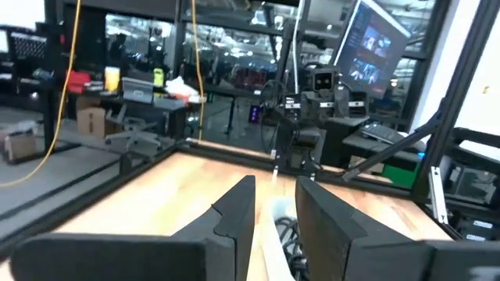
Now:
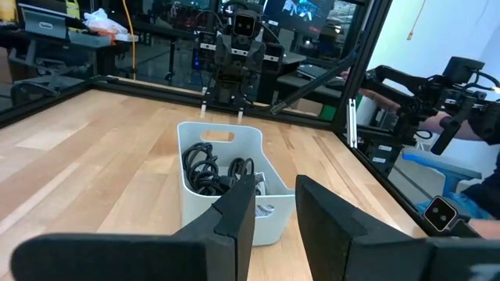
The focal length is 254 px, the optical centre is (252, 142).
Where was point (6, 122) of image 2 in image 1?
[118, 186]
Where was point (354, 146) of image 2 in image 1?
[444, 221]
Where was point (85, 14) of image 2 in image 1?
[167, 81]
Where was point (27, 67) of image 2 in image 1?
[116, 124]
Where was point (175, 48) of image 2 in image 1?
[235, 105]
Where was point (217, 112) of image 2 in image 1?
[288, 176]
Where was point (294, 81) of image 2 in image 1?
[360, 142]
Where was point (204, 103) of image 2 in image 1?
[276, 168]
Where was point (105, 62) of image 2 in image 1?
[177, 119]
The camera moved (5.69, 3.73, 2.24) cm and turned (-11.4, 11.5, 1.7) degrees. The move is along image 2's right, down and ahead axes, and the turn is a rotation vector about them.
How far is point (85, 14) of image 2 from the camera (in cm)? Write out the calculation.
In image 1: (167, 81)
Lens distortion: small
Corrected for the turn = (167, 81) rotated by (11.4, -11.5, -1.7) degrees = (93, 18)
Disparity in x = 93 − 85 = 8 px, too small to triangulate
Depth ≈ 199.6 cm
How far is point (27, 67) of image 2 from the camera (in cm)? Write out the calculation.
In image 1: (116, 124)
Lens distortion: small
Corrected for the turn = (116, 124) rotated by (11.4, -11.5, -1.7) degrees = (33, 71)
Disparity in x = 33 − 27 = 6 px, too small to triangulate
Depth ≈ 249.8 cm
